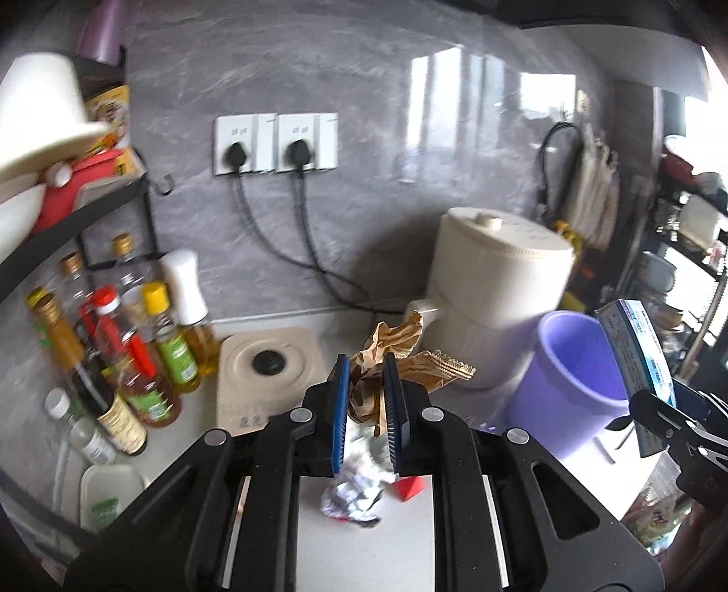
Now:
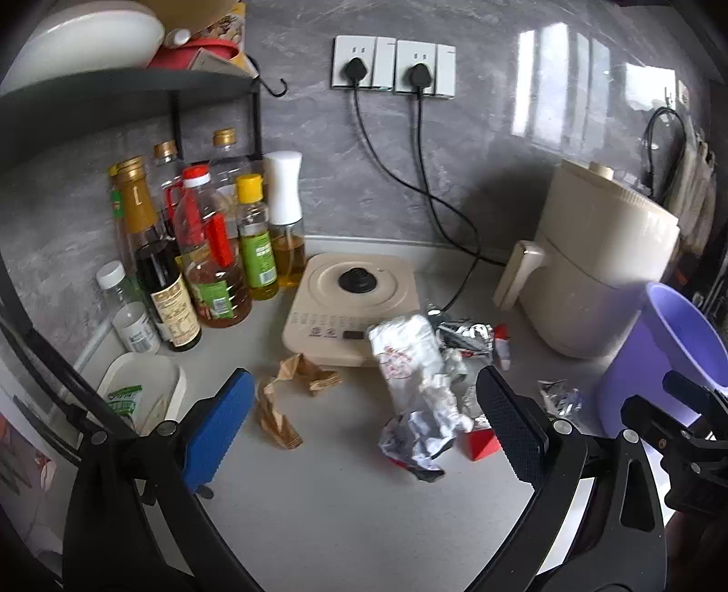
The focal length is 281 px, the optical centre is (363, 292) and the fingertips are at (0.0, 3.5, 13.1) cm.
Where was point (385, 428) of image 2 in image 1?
[323, 496]
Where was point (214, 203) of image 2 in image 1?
[127, 318]
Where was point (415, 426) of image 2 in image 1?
[345, 493]
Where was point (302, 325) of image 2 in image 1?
[231, 417]
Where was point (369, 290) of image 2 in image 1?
[281, 370]
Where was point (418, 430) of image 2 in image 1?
[348, 495]
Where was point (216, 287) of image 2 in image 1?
[149, 397]
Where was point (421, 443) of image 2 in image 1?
[354, 503]
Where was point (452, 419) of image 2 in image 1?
[375, 478]
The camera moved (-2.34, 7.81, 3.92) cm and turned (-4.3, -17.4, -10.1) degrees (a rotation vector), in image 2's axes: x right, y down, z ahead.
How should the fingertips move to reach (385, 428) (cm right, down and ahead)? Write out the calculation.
In image 1: (323, 496)
Lens distortion: too large to triangulate
Depth by eye ≈ 22.8 cm
Right of the camera ≈ 2.0 cm
Down from the camera ≈ 12.1 cm
Offset = (right, down, depth) − fingertips = (2.0, 12.1, 22.8) − (0.0, 3.5, 13.1) = (2.0, 8.6, 9.7) cm
Between the fingers? no
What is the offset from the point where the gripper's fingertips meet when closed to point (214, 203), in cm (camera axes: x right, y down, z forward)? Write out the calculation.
In image 1: (127, 318)
Lens distortion: too large to triangulate
Depth by eye ≈ 28.2 cm
Right of the camera ≈ -17.3 cm
Down from the camera ≈ -10.4 cm
Offset = (right, down, depth) − fingertips = (-17.3, -10.4, 28.2) − (0.0, 3.5, 13.1) = (-17.3, -13.9, 15.1) cm
Between the fingers? no
